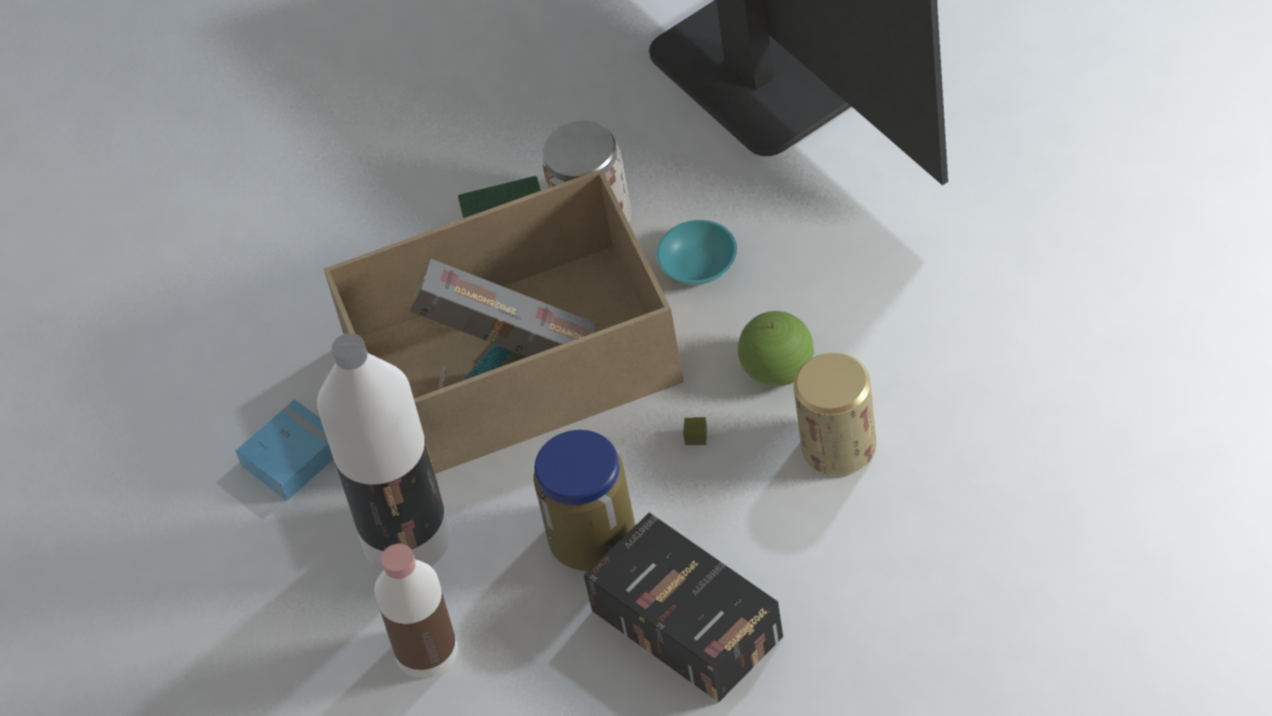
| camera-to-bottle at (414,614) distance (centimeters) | 301 |
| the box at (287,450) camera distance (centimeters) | 324 |
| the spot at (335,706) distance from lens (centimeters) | 308 |
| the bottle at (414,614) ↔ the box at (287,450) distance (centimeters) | 31 |
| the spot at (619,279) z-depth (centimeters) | 336 |
